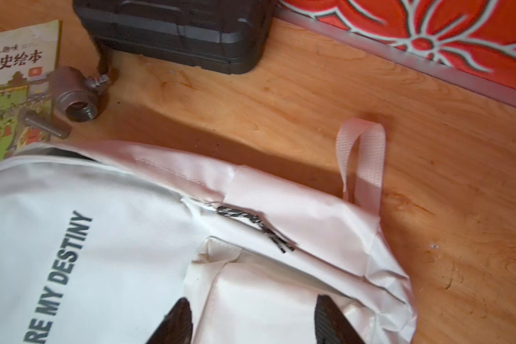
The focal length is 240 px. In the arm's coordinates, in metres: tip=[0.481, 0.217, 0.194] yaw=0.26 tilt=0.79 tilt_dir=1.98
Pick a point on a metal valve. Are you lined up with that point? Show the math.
Metal valve: pixel (75, 98)
Where the gripper would land if lowered vertically: (273, 276)
Offset right in the image ≈ -0.238 m
Offset up in the image ≈ 0.192 m
Image right, in the arm's axes = (cos(yaw), sin(yaw)) = (cos(0.26), sin(0.26)) = (0.966, 0.257)
Image up, in the arm's axes = (-sin(yaw), cos(yaw)) = (-0.257, 0.966)
Move = offset right × image right + offset up × image up = -0.238 × (0.966, 0.257) + 0.192 × (-0.257, 0.966) = (-0.279, 0.124) m
New position = tip + move = (0.481, 0.217) + (-0.279, 0.124) = (0.202, 0.341) m
Length of the move = √((-0.279)² + 0.124²) = 0.305 m
Lined up (within 0.02 m)? 0.305 ≥ 0.02, so no
